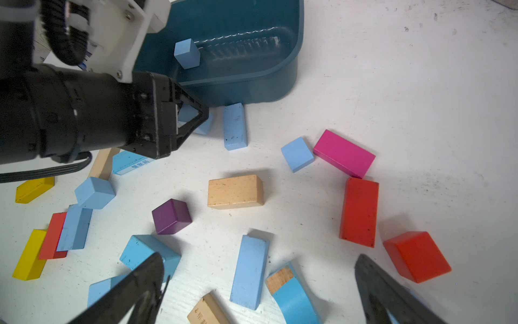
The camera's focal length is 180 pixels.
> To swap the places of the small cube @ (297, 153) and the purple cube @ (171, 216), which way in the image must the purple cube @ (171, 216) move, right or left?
right
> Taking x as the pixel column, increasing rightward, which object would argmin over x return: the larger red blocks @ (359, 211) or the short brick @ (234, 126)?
the short brick
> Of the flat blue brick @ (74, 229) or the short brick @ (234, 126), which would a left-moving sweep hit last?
the flat blue brick
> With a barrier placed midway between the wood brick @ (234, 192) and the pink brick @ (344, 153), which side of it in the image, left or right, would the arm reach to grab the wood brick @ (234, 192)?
left
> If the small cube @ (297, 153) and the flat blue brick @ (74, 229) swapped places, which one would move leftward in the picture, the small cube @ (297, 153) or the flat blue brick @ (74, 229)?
the small cube
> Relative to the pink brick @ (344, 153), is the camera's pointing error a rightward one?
no
